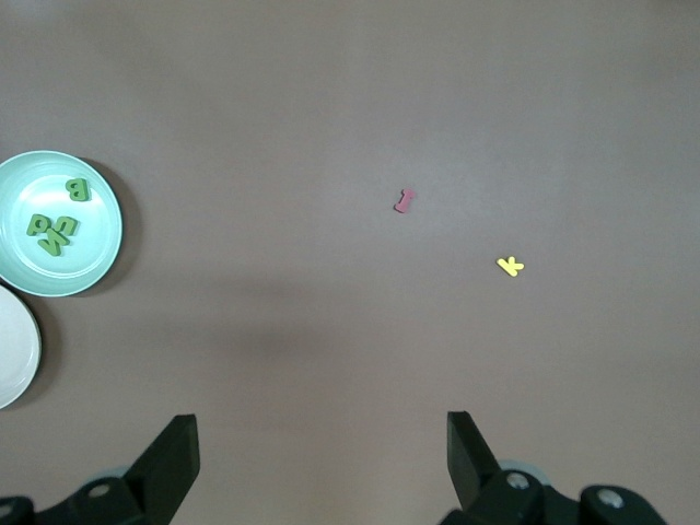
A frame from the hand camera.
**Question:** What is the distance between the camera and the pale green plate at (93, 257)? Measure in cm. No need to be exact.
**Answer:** From the viewpoint of this photo, the pale green plate at (93, 257) is 59 cm away.

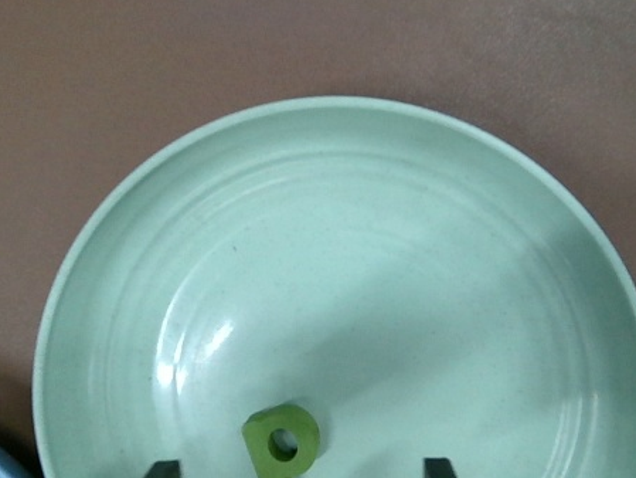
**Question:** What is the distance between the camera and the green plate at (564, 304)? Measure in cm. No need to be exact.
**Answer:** From the viewpoint of this photo, the green plate at (564, 304) is 17 cm away.

